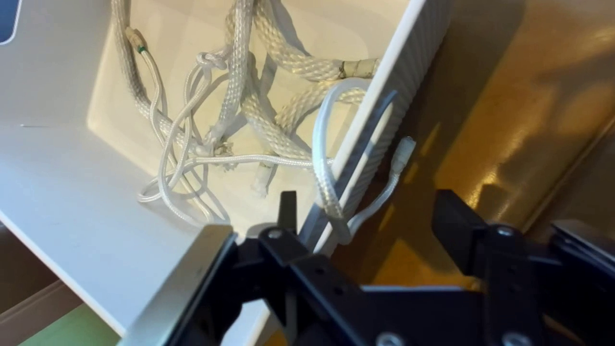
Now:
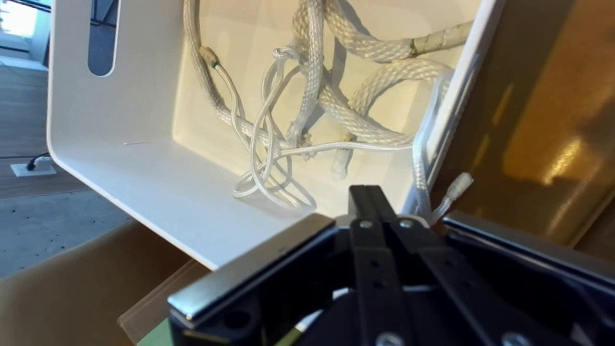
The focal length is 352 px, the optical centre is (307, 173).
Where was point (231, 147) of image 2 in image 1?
[150, 142]
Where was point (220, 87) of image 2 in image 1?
[144, 76]
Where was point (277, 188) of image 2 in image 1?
[192, 195]
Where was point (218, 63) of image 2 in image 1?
[145, 49]
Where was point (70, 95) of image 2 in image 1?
out of view
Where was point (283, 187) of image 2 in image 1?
[198, 195]
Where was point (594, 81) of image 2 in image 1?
[511, 119]
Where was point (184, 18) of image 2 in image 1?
out of view
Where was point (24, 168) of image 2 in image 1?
out of view
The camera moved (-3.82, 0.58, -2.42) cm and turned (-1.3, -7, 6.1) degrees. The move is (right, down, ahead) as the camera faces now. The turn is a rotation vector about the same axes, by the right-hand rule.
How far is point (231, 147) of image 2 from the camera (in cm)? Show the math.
In image 1: (150, 142)
Lens distortion: small
Corrected for the turn = (150, 142) rotated by (1.3, 7, -6.1) degrees = (196, 149)
Parallax in x = 196 - 231 = -35 px
Pixels from centre = 196 - 307 = -111 px
Depth = (focal length * move right - pixels from centre * move ahead) / parallax = (352 * (-3.82) - (-111) * (-2.42)) / (-35) = (-1344.64 - 268.62) / (-35) = -1613.26 / (-35) = 46.1 cm
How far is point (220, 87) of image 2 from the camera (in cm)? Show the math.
In image 1: (144, 76)
Lens distortion: small
Corrected for the turn = (144, 76) rotated by (1.3, 7, -6.1) degrees = (184, 87)
Parallax in x = 184 - 220 = -36 px
Pixels from centre = 184 - 307 = -123 px
Depth = (focal length * move right - pixels from centre * move ahead) / parallax = (352 * (-3.82) - (-123) * (-2.42)) / (-36) = (-1344.64 - 297.66) / (-36) = -1642.3 / (-36) = 45.6 cm
